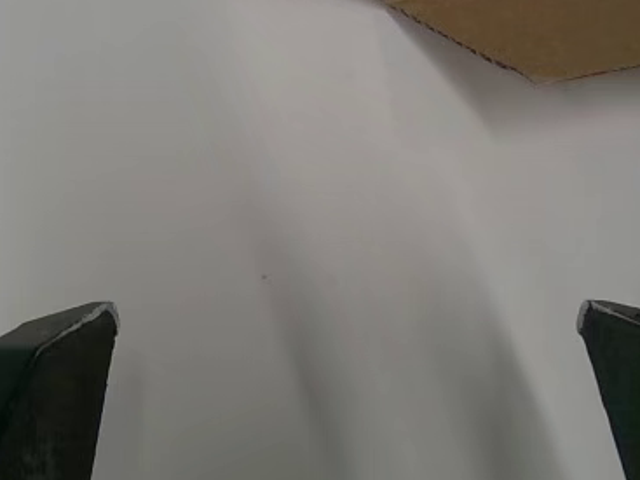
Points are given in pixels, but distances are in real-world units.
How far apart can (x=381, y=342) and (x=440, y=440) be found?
2.2 cm

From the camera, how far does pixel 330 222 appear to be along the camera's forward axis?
0.481ft

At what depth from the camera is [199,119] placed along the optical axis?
154mm

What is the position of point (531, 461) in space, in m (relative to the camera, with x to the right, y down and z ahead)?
(0.040, 0.042, 0.131)

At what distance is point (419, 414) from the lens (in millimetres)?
134

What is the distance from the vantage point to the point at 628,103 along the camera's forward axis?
15.3 cm

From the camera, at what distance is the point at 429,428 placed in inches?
5.25

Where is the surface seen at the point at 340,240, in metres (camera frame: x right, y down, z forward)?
(0.004, 0.000, 0.145)

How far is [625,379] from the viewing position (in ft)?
0.293

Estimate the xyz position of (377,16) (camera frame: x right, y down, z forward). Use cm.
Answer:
(1.3, -5.2, 16.2)

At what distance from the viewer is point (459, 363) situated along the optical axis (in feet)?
0.450

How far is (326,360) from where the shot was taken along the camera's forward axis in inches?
5.41

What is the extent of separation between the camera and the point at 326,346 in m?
0.138

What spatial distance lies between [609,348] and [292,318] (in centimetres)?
6.4

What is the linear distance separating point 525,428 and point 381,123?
7.1 centimetres

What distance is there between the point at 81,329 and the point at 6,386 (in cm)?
1.8
